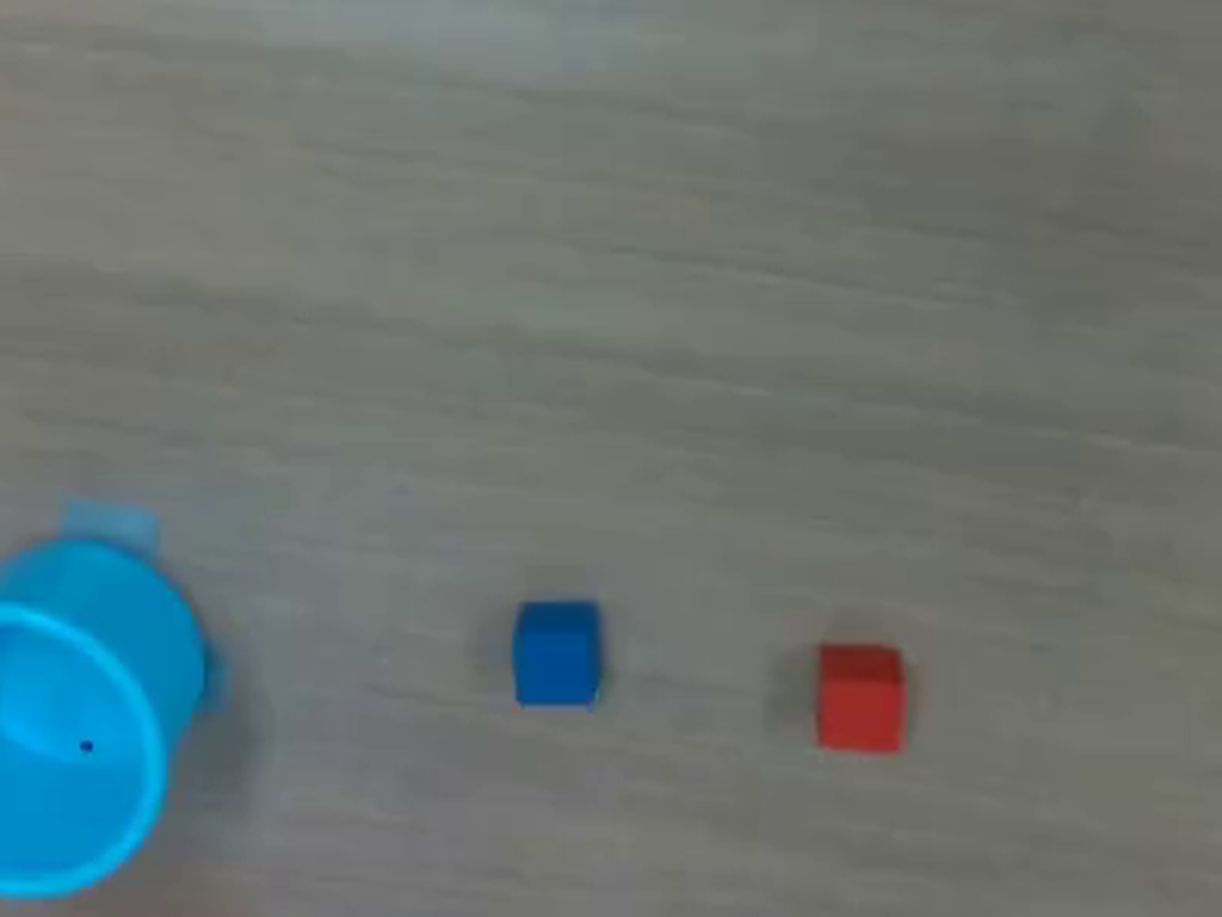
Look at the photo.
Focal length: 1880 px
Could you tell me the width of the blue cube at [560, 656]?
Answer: 0.028 metres
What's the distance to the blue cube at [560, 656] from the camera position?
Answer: 0.600 metres
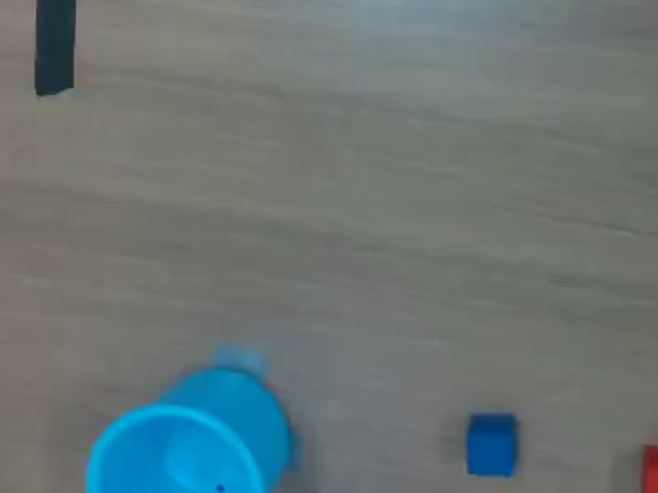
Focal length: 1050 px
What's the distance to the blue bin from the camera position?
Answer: 0.639 metres
